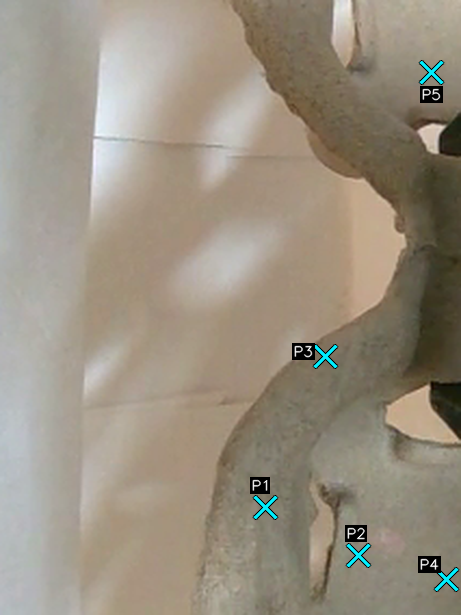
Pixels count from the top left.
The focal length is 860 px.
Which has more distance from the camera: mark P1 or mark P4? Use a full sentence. Of the two, mark P4 and mark P1, the farther is mark P4.
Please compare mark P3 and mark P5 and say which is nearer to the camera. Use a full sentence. Comparing how far mark P3 and mark P5 are from the camera, the nearer is mark P3.
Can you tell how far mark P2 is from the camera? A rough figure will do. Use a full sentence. The estimated depth of mark P2 from the camera is 0.14 meters.
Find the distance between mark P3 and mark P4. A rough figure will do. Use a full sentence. The straight-line distance between mark P3 and mark P4 is 0.06 meters.
